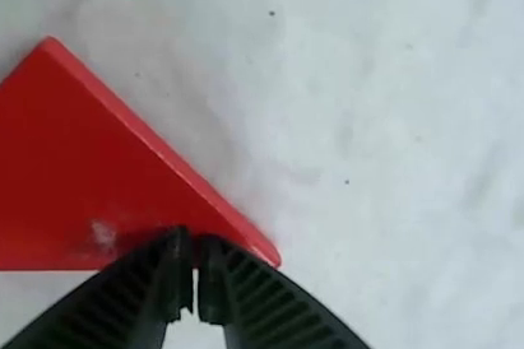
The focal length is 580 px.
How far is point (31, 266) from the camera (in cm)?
12.8
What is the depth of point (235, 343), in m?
0.097
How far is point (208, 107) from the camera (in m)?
0.122
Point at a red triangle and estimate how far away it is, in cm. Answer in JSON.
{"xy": [51, 178], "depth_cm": 12.1}
